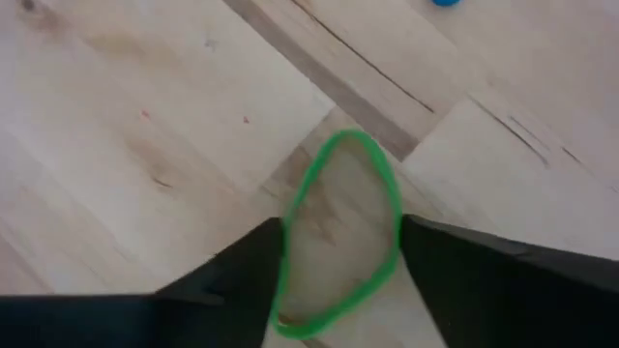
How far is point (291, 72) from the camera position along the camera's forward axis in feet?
0.35

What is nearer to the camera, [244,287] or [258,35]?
[244,287]

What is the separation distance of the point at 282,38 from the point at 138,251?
91mm

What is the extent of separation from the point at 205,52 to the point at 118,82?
3.3 centimetres

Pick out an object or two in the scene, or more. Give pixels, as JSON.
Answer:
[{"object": "green rubber band", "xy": [338, 237]}]

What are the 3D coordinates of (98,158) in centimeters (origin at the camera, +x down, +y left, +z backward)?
(-0.7, 7.7, -11.2)

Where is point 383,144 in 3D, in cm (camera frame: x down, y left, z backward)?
(-1.1, -2.5, -10.6)

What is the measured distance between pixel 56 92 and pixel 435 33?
13.6cm

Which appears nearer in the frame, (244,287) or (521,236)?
(244,287)

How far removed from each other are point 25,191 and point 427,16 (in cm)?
15.6

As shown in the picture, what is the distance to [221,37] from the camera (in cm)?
10.9

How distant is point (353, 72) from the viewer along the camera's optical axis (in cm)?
10.7

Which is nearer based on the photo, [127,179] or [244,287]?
[244,287]

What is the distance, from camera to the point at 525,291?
0.186 feet

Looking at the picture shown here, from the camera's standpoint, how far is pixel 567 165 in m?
0.10

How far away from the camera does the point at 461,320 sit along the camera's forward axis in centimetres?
7.3

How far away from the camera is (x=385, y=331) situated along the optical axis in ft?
0.34

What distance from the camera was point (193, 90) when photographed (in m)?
0.11
